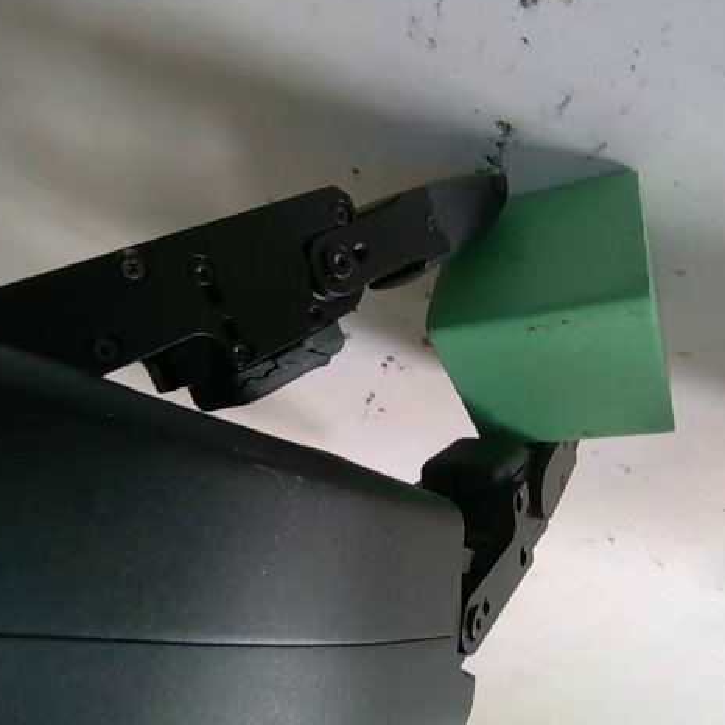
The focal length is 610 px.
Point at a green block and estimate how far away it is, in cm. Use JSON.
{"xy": [543, 319], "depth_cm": 11.4}
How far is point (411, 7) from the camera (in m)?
0.135
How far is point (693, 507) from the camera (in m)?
0.246
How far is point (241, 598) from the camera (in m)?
0.064
